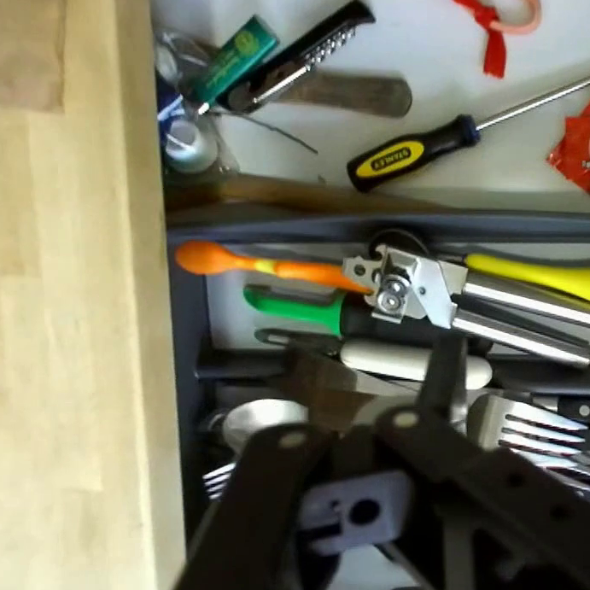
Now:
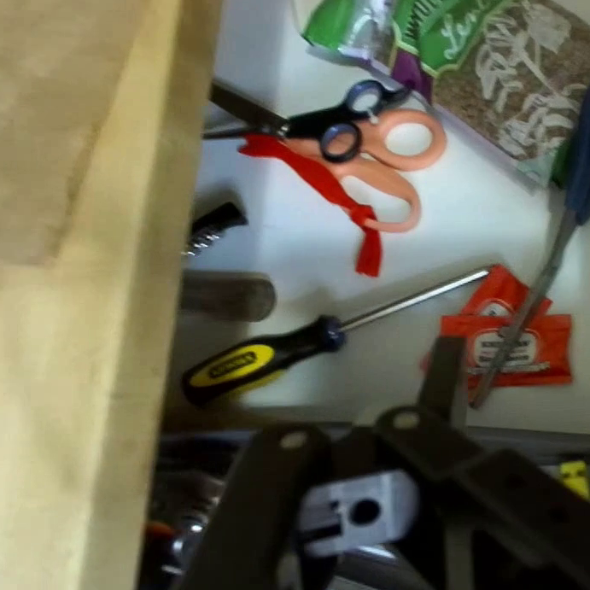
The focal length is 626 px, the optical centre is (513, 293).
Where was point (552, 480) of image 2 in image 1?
on the gripper
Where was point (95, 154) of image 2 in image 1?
[70, 19]
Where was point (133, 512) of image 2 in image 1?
[158, 283]
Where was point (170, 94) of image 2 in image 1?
out of view
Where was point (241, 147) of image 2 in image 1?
out of view
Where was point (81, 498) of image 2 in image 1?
[124, 275]
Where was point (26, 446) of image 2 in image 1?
[78, 242]
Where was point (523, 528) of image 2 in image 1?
on the gripper
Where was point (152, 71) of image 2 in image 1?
out of view
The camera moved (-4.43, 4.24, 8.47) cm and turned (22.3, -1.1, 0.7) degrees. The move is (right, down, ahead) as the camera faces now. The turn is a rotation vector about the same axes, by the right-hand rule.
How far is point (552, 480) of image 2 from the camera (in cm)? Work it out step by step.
Same point in image 1: it moves with the camera, so can't triangulate
Depth ~ 9.2 cm
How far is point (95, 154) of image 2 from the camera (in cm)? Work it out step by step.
Same point in image 1: (70, 19)
Lens distortion: small
Corrected for the turn = (70, 19) rotated by (-22.3, 1.1, -0.7) degrees = (121, 285)
Shift in y = 285 - 154 = 131 px
Pixels from centre = 285 - 293 = -8 px
Depth = (focal length * move down - pixels from centre * move ahead) / shift = (626 * 4.24 - (-8) * 8.47) / 131 = (2654.24 - (-67.76)) / 131 = 2722 / 131 = 20.8 cm
